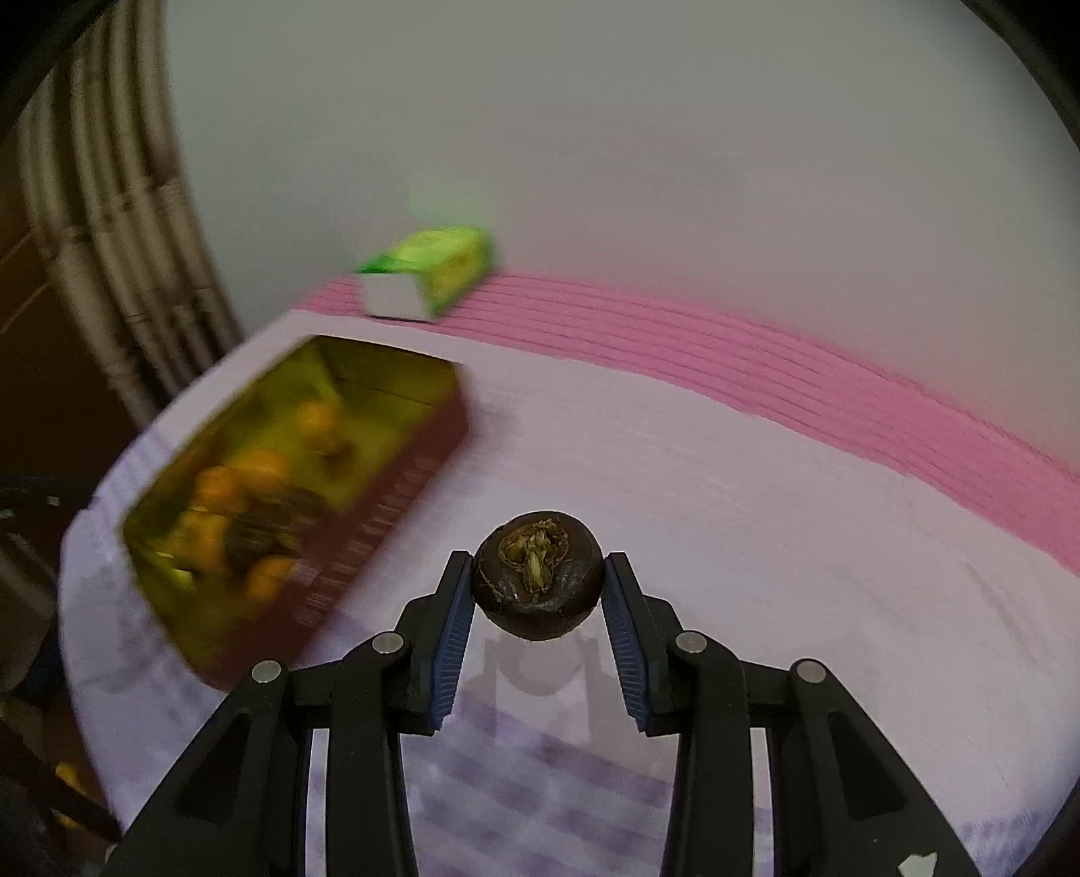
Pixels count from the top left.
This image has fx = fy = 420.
1. If the dark brown fruit at (538,571) were stacked directly on top of the orange at (219,488), which way would the dark brown fruit at (538,571) have to shift sideways in the image: right or left?
Left.
2. Which statement about distance from the camera is true: the orange at (219,488) is nearer or the dark brown fruit at (538,571) is nearer?
The dark brown fruit is nearer.
3. The arm nudges the dark brown fruit at (538,571) directly toward the orange at (219,488). In which image direction does the dark brown fruit at (538,571) move, left or right?
Left.
4. Adding atmospheric haze in post, where far objects fade toward gray, which of the orange at (219,488) or the dark brown fruit at (538,571) would fade more toward gray?
The orange.
